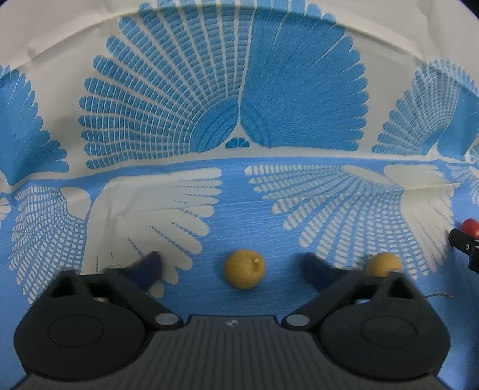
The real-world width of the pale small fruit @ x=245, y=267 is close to 1.0 inches.
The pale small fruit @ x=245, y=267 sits 5.2 inches from the camera.
